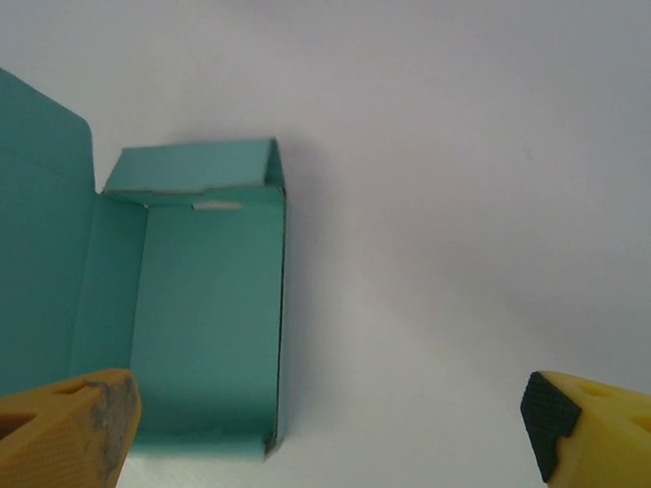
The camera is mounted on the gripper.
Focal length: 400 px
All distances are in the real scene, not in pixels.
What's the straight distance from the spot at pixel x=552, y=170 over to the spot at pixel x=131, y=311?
29 cm
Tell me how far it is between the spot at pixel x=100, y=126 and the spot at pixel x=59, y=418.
29 cm
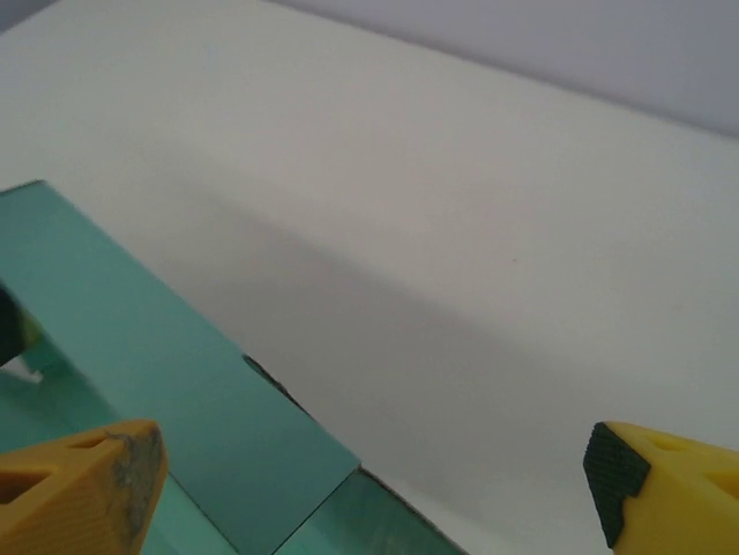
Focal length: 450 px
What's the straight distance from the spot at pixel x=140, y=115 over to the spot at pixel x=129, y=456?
49 cm
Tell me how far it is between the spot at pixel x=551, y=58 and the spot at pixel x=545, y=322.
32 cm
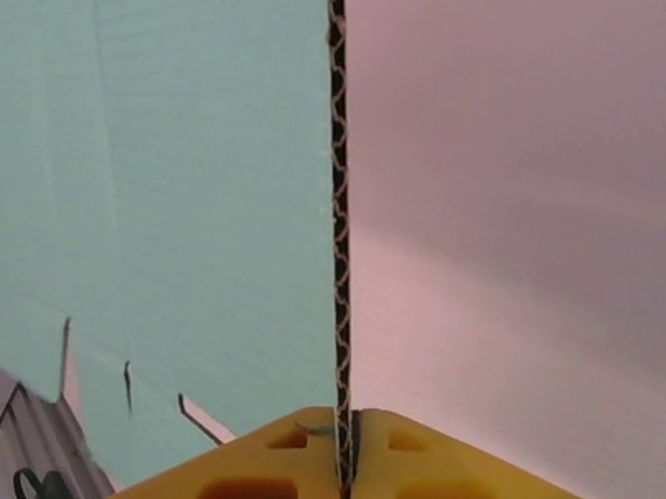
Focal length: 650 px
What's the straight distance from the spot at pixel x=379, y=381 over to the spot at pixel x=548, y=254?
12 cm
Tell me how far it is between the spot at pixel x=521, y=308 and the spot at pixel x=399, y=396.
9 cm
